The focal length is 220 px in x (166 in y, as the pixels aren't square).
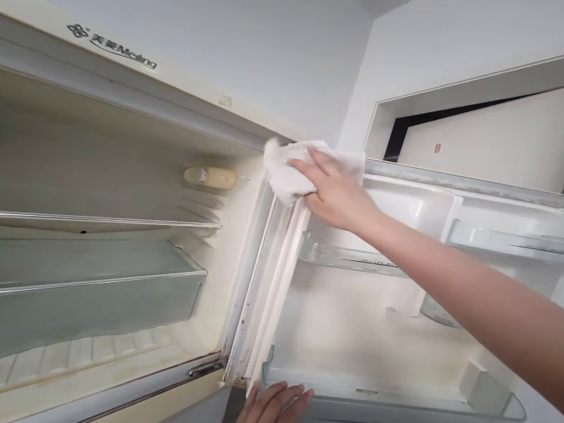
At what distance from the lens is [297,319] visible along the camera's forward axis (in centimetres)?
39.8

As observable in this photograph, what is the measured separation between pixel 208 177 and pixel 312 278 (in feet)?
1.153

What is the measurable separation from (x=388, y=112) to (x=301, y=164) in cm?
136.9

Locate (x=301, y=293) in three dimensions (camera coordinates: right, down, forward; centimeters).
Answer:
(3.6, 19.5, 39.3)

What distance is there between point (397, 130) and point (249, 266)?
148.2 cm

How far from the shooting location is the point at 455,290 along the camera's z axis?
16.6 centimetres

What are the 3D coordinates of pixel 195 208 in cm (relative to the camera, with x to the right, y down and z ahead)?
(-23.4, -1.1, 62.6)

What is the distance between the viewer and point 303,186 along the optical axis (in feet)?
0.868

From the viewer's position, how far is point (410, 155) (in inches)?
54.34

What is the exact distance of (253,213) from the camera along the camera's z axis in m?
0.424

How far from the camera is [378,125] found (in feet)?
4.283

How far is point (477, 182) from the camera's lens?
0.355 metres

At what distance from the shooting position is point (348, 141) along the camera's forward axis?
133.2 centimetres

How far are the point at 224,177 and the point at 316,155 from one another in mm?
256

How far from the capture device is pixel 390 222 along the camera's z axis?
0.745 feet

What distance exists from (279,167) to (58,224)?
2.320ft

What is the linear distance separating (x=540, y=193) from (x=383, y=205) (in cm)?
27.9

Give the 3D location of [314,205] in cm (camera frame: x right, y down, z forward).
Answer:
(3.8, -0.9, 25.3)
